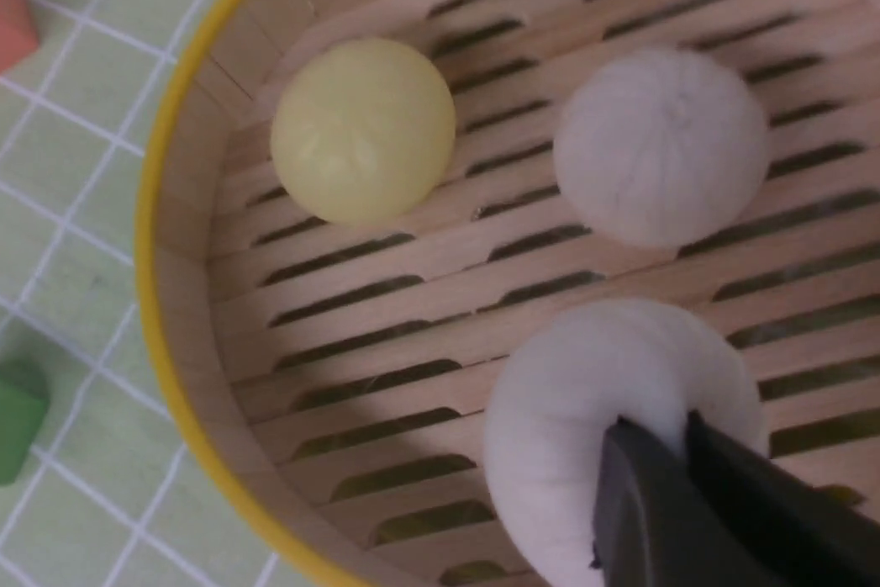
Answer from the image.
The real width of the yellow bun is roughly 6 cm.
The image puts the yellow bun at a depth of 21 cm.
